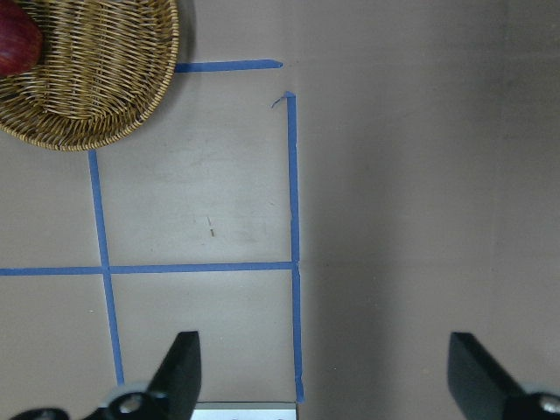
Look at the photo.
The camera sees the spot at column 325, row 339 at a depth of 52 cm.
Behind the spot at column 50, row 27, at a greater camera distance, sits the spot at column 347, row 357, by 8 cm.
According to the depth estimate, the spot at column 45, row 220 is 50 cm from the camera.
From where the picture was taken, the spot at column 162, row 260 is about 51 cm away.
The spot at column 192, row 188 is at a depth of 48 cm.
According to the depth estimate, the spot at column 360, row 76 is 45 cm from the camera.
